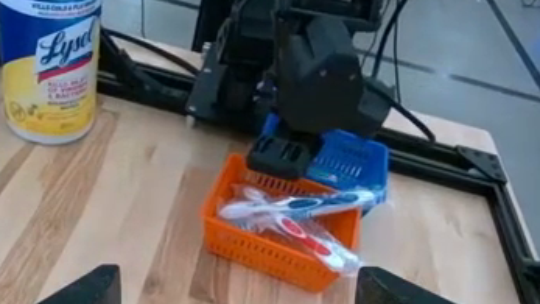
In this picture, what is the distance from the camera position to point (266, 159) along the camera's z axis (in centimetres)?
48.2

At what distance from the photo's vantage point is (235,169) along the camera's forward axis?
0.559 metres

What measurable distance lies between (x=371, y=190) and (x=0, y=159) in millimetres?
410

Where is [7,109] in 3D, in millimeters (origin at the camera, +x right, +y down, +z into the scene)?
(-304, -50, 555)

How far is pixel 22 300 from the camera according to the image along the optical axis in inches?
16.18

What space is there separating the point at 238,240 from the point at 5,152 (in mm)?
290

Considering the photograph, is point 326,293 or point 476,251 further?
point 476,251

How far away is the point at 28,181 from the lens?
520 mm

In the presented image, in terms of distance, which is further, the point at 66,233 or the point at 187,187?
the point at 187,187

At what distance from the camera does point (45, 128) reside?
0.554m

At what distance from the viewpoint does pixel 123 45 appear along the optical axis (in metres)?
0.777

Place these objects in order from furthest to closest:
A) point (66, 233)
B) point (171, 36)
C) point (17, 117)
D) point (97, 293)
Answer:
point (171, 36), point (17, 117), point (66, 233), point (97, 293)

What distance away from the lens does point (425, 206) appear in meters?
0.675

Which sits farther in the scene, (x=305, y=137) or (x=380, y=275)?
(x=305, y=137)

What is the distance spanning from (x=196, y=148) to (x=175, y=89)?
0.113m

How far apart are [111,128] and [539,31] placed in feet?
13.221

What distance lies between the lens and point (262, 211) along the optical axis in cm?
50.7

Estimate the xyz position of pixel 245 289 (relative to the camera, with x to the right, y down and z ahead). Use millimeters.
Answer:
(-25, 135, 492)

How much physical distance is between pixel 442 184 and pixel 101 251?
1.530ft

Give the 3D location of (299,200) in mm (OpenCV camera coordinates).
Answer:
(28, 50, 523)

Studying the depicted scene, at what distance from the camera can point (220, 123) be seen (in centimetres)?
67.9

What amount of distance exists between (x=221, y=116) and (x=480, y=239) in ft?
1.163

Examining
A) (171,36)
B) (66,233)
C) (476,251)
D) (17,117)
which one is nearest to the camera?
(66,233)
